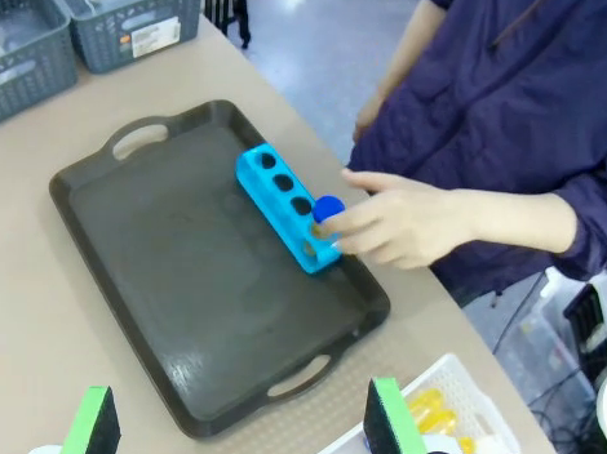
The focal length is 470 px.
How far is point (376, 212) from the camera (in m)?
0.404
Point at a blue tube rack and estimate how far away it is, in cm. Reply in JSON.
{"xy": [266, 177], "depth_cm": 56.2}
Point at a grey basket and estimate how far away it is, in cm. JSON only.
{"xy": [36, 70], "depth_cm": 60.8}
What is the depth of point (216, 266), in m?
0.573
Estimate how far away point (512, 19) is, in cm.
42.8
